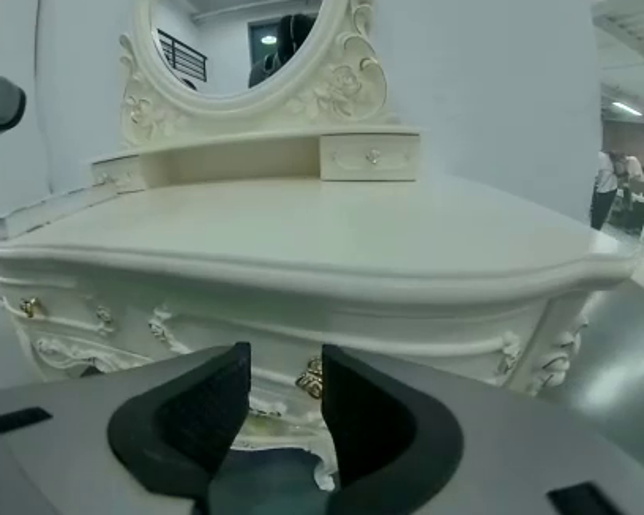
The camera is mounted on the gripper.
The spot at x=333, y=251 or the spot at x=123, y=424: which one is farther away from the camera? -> spot at x=333, y=251
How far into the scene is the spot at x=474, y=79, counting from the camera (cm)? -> 40.7
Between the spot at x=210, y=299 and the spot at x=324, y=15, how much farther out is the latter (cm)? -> 19.3
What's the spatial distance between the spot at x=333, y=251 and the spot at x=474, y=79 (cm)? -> 57.2
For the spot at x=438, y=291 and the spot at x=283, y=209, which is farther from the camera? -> spot at x=283, y=209
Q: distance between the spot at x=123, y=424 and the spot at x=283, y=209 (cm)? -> 22.1
